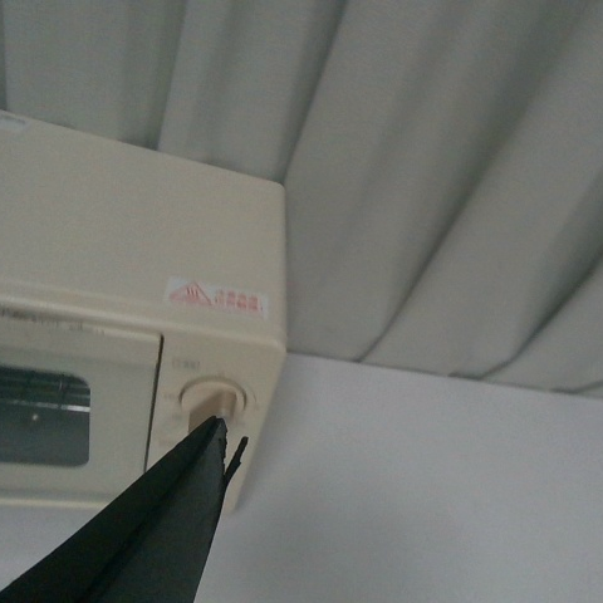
(1) Please say distance from gripper finger tip until the red-and-white sticker located at (x=184, y=292). (in millimetres) Reply in plain English.
Solution: roughly 198 mm
(2) How far must you still advance to be level with the round knob located at (x=206, y=398), in millimetres? Reply in plain English.
Solution: Around 138 mm forward.
(3) Is the round knob located at (x=206, y=398) leftward or rightward of the gripper? Reply in plain English.
Solution: It's left for the round knob located at (x=206, y=398).
